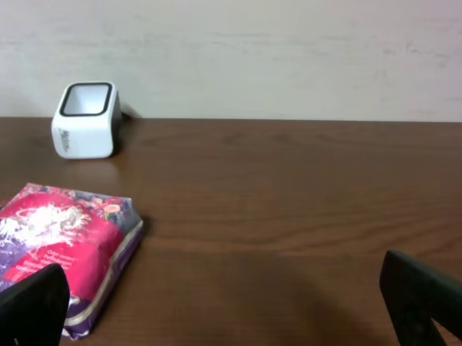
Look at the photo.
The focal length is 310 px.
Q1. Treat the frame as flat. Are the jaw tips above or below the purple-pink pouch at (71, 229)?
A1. The jaw tips appear below the purple-pink pouch at (71, 229) in the frame.

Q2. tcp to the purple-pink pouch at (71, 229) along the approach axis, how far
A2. 5.7 inches.

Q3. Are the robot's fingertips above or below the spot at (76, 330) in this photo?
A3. The robot's fingertips appear above the spot at (76, 330) in the photo.

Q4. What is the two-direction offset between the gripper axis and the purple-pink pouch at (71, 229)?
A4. It's 4.8 inches to the left and 3.2 inches down.

